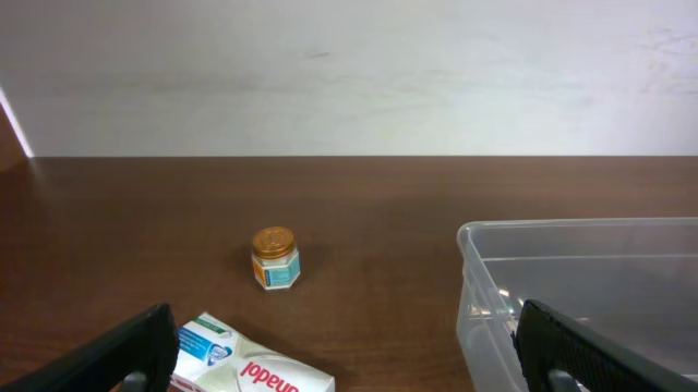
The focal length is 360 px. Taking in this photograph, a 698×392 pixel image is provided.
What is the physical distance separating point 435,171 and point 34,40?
657 millimetres

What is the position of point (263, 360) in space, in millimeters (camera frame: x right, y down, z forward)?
(-59, 112, 241)

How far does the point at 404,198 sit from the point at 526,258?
0.763 ft

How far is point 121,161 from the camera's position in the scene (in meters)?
0.612

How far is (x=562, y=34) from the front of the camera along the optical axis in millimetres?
537

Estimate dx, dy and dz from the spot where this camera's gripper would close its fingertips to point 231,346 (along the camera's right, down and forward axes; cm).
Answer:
(-8.3, 7.3, 15.5)

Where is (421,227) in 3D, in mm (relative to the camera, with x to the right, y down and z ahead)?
(88, 37, 441)

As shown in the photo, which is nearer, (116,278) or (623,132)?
(116,278)

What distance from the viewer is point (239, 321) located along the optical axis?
31.1 cm

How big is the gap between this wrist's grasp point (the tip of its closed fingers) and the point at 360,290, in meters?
0.258

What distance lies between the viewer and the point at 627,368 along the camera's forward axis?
60 mm

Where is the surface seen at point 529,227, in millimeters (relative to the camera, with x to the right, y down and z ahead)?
(137, 23, 269)

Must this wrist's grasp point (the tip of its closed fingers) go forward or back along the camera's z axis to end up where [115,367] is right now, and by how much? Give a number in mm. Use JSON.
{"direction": "back", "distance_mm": 25}

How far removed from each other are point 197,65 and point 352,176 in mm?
302

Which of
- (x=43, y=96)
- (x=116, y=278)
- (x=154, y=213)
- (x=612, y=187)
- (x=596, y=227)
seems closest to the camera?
(x=596, y=227)

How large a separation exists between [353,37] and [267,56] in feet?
0.449

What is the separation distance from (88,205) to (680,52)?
35.92 inches

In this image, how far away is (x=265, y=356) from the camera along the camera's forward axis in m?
0.245

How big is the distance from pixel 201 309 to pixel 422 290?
0.209 meters

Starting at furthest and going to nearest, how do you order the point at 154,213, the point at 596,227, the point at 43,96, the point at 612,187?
1. the point at 43,96
2. the point at 612,187
3. the point at 154,213
4. the point at 596,227

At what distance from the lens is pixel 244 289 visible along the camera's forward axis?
346 millimetres

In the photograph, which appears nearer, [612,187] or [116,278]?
[116,278]

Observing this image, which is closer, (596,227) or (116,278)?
(596,227)

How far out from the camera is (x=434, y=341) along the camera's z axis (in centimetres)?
29.5

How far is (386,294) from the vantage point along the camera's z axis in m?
0.340

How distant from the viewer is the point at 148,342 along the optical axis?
0.082 m

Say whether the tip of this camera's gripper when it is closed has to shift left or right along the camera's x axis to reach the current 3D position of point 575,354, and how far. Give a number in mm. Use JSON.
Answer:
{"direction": "right", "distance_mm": 47}
